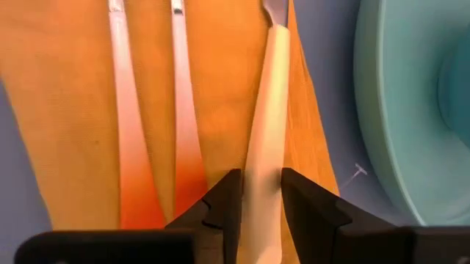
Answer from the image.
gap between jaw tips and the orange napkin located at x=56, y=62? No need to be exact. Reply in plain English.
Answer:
Measured from the fingertips, the orange napkin is 9 cm away.
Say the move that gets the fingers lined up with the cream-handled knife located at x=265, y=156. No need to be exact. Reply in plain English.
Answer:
Before approaching the cream-handled knife located at x=265, y=156, the arm must first move 0 cm right and 1 cm up.
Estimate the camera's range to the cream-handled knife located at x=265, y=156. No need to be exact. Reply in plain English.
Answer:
The cream-handled knife located at x=265, y=156 is at a depth of 11 cm.
